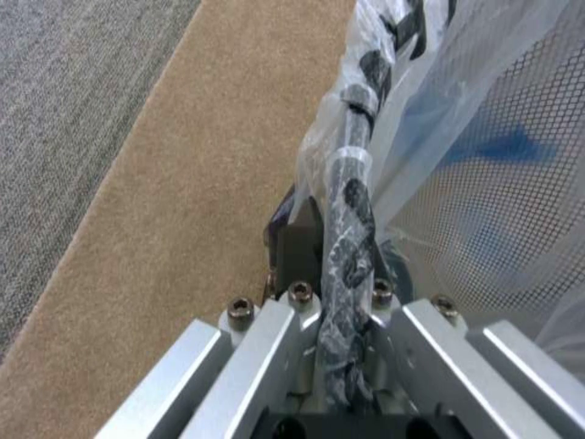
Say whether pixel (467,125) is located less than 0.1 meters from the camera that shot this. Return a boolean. false
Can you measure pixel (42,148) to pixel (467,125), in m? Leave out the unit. 0.529
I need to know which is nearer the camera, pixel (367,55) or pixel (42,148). pixel (367,55)
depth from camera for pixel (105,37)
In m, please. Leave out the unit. 0.496
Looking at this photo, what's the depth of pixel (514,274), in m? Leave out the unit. 0.201
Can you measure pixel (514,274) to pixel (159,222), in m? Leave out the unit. 0.406
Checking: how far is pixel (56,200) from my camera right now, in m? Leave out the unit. 0.408
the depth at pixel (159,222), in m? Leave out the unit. 0.422
